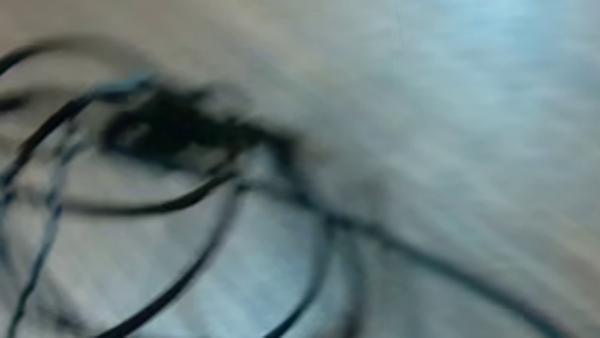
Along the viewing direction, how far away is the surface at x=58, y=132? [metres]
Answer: 0.356 m
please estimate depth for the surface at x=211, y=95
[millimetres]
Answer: 288 mm
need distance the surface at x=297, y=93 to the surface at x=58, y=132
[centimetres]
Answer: 15.7 cm
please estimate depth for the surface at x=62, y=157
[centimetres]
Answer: 35.2 cm
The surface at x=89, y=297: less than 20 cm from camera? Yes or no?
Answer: no
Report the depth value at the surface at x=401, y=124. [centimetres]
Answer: 22.4 cm
